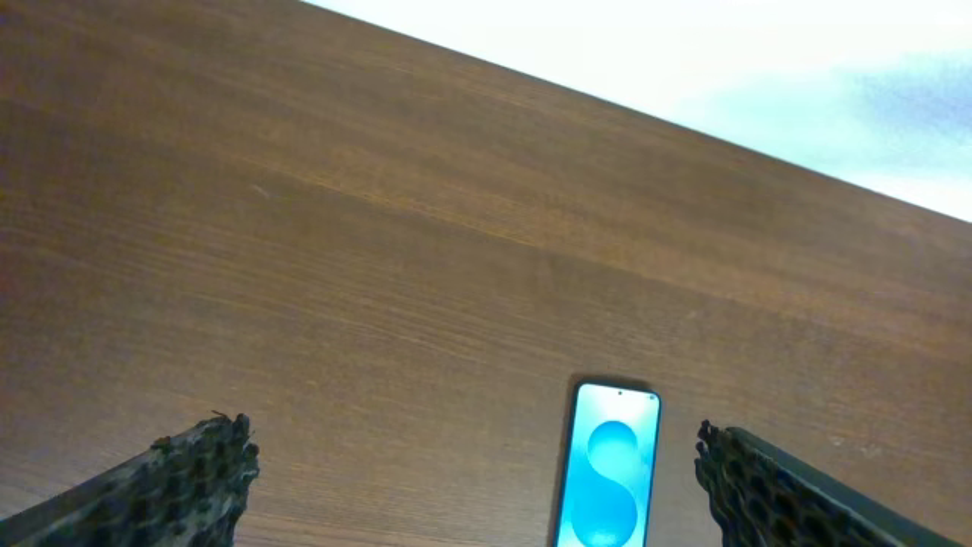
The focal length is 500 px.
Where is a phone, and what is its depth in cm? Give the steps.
Location: (615, 412)
Endpoints: (563, 463), (652, 473)
Apparent span = sqrt((652 - 563)**2 + (473 - 463)**2) = 90 px
Actual span ~ 7.7 cm
Depth = focal length * actual span / apparent span = 500 * 7.7 / 90 = 42.8 cm
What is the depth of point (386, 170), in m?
0.41
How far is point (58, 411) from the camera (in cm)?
34.2
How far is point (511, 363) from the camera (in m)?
0.41
